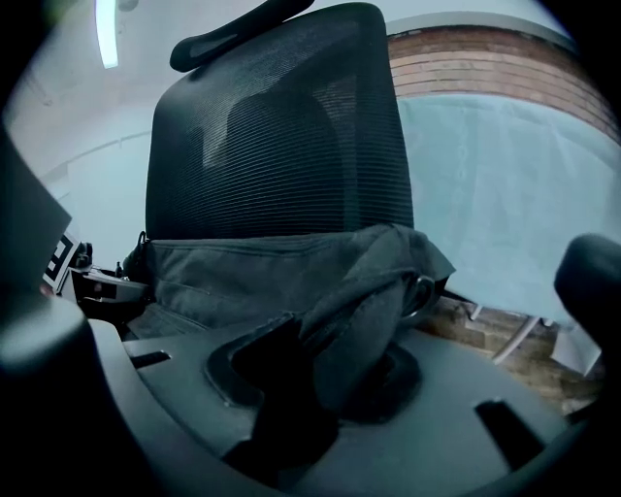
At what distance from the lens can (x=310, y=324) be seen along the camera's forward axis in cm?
8.4

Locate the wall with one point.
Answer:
(485,59)

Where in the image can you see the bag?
(243, 277)

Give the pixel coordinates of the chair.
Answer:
(280, 126)

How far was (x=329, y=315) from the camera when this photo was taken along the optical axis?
0.084 m

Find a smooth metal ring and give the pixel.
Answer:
[429, 286]
